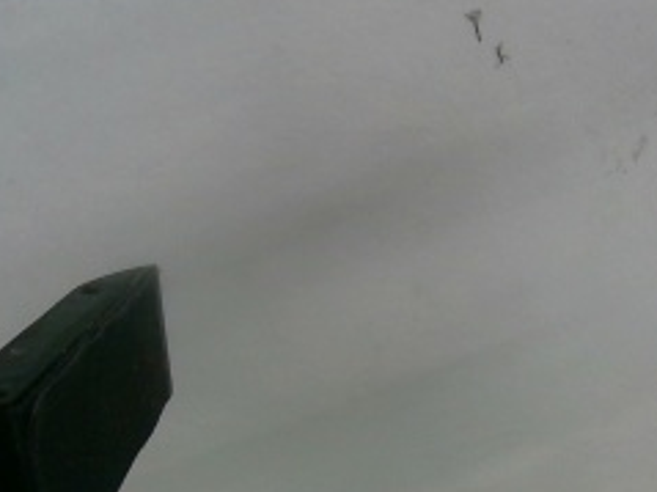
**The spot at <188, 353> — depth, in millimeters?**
168 millimeters

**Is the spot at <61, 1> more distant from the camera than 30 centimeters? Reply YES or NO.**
NO

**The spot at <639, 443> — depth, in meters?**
0.178 meters

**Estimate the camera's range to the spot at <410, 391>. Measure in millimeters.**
172 millimeters

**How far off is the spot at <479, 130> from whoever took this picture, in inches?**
6.1 inches

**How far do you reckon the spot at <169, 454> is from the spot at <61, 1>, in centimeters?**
12.5 centimeters

